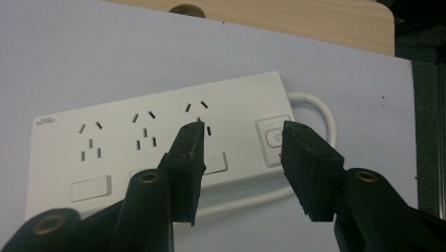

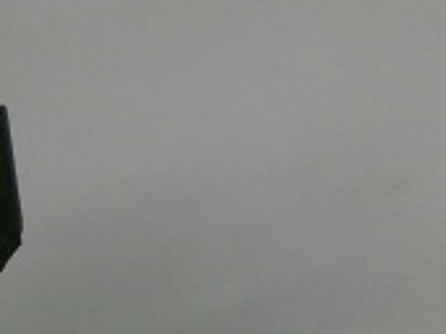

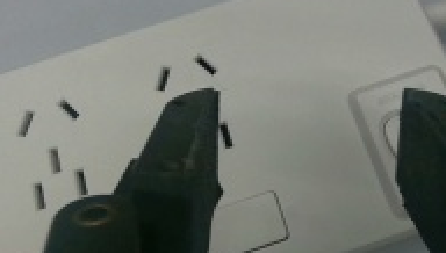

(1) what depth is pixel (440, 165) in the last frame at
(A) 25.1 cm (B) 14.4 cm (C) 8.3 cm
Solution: C
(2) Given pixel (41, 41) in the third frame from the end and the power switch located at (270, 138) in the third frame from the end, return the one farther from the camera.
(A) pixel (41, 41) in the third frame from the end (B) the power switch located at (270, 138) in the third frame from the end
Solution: A
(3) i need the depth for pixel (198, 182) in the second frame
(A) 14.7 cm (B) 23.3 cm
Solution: B
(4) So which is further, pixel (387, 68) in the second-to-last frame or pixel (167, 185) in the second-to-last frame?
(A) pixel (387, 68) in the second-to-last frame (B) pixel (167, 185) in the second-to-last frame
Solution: A
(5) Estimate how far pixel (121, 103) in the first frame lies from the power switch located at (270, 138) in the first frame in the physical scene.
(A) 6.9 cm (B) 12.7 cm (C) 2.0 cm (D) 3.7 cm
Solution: B
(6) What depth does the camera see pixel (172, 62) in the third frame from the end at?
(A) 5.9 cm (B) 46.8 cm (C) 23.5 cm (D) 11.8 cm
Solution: C
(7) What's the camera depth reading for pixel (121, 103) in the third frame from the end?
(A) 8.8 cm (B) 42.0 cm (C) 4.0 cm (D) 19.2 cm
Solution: D
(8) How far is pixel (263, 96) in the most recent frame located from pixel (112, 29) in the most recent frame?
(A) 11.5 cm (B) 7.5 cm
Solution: B
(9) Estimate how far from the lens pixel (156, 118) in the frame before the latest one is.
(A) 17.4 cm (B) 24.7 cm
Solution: B
